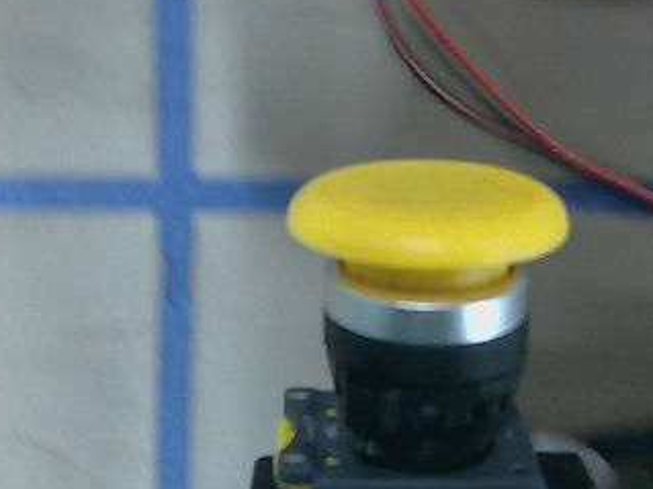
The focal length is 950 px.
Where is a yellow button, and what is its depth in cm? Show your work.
Location: (406, 224)
Endpoints: (290, 211), (565, 235)
Apparent size = sqrt((565 - 290)^2 + (235 - 211)^2) = 276 px
Real size: about 4.2 cm
Depth = focal length * real size / apparent size = 950 * 4.2 / 276 = 14.5 cm
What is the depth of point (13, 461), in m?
0.27
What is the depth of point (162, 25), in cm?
24.5
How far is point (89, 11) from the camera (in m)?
0.24
